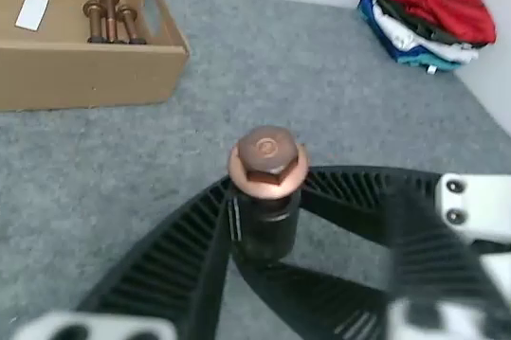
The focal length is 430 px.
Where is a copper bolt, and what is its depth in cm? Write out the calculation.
Pixel: (267, 162)
Edge pixels: (242, 138), (294, 190)
Size in the image = sqrt((294 - 242)**2 + (190 - 138)**2) = 74 px
Real size ~ 2.0 cm
Distance from the camera = focal length * real size / size in the image = 430 * 2.0 / 74 = 11.6 cm
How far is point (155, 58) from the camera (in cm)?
34.2
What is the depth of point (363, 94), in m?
0.564
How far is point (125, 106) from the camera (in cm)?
37.5
